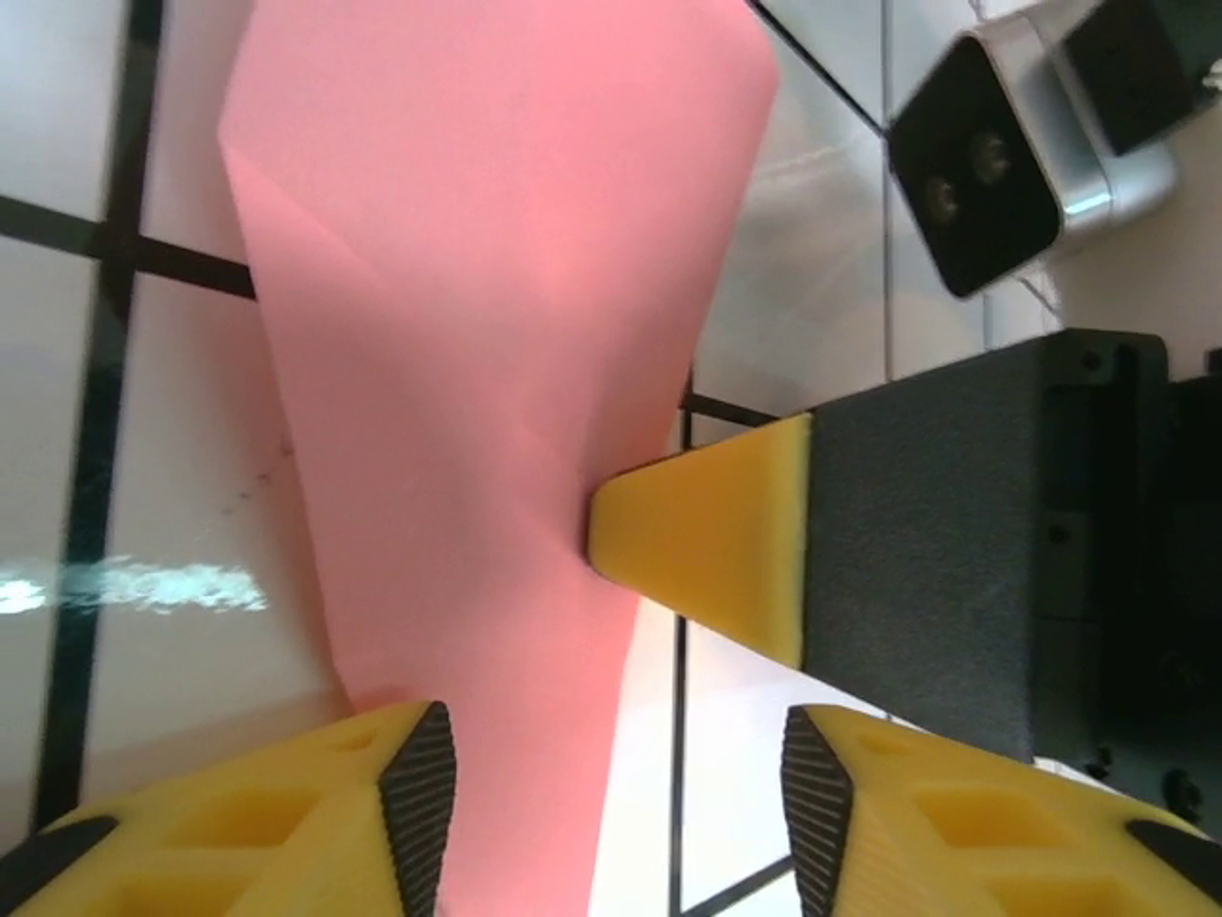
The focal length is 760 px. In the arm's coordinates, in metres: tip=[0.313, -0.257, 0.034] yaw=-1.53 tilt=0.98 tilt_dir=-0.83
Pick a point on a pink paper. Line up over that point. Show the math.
Pink paper: pixel (489, 190)
Spot straight below the gripper: (484, 707)
Error right in the picture ≈ -0.002 m
Error up in the picture ≈ 0.078 m
Picture right, in the arm's axes = (cos(yaw), sin(yaw)) = (cos(-1.53), sin(-1.53)) = (0.041, -0.999)
Picture up, in the arm's axes = (-sin(yaw), cos(yaw)) = (0.999, 0.041)
Move = error right * picture right + error up * picture up = -0.002 * (0.041, -0.999) + 0.078 * (0.999, 0.041) = (0.078, 0.005) m
Target = tip + move = (0.313, -0.257) + (0.078, 0.005) = (0.391, -0.252) m
Distance to move = sqrt(0.078^2 + 0.005^2) = 0.078 m
Lined up before the move (within 0.02 m)? 0.078 >= 0.02, so no
